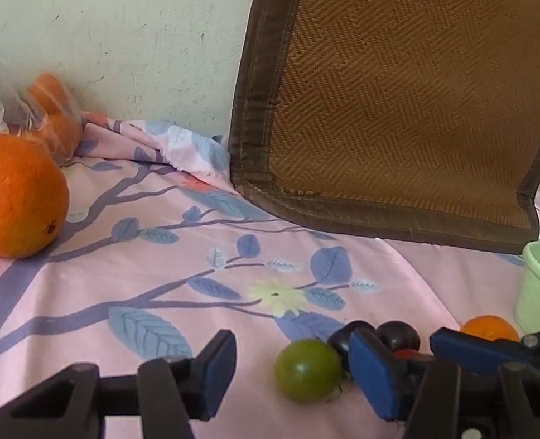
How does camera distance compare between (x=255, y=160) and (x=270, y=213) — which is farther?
(x=255, y=160)

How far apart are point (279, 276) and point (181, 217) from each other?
80mm

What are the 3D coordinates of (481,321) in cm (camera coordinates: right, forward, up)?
(11.8, 20.6, -5.6)

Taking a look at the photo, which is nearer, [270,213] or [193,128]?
[270,213]

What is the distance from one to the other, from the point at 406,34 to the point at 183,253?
27.1 cm

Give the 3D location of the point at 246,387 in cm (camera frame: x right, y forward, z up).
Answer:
(-1.1, 16.9, -7.2)

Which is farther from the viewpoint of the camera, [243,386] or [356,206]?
[356,206]

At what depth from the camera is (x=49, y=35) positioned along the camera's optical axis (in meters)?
0.288

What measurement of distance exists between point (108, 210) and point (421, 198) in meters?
0.295

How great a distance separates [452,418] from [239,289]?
166 millimetres

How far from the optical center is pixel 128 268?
0.214 meters

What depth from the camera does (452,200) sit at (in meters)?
0.417

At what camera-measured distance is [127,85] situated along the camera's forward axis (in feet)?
1.085

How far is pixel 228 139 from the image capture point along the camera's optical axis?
1.189ft

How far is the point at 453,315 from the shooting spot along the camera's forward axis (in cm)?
25.6

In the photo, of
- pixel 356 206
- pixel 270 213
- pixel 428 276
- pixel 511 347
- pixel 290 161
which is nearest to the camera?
pixel 511 347

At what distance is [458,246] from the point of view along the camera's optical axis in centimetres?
37.0

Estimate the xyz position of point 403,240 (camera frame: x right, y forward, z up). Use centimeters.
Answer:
(11.4, 34.6, -1.7)

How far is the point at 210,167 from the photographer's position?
332mm

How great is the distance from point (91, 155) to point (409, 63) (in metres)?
0.291

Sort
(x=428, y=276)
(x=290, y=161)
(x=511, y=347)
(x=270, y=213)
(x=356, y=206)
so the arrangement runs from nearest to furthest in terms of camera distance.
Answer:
(x=511, y=347), (x=428, y=276), (x=270, y=213), (x=356, y=206), (x=290, y=161)

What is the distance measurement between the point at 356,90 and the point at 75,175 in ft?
0.808

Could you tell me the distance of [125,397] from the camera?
0.089m
